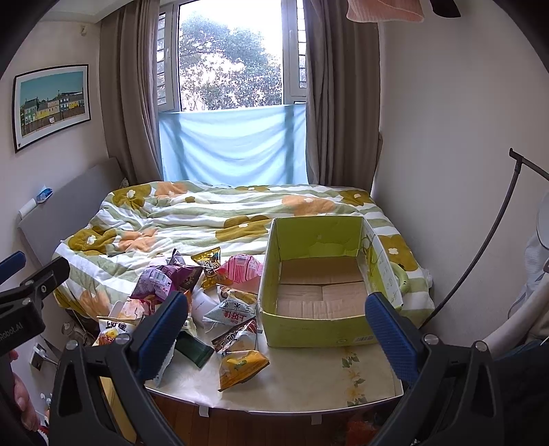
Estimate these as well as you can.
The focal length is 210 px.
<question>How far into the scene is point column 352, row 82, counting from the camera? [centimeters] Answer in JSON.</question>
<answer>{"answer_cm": 112.4}</answer>
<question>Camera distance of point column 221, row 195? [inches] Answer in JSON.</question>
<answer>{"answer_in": 52.6}</answer>
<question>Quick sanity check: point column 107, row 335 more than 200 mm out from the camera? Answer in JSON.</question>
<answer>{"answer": true}</answer>
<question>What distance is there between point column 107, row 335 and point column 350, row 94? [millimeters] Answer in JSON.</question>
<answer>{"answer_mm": 1734}</answer>
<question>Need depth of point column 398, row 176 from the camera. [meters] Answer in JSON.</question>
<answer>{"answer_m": 1.116}</answer>
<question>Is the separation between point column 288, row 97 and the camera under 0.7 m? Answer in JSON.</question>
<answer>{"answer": false}</answer>
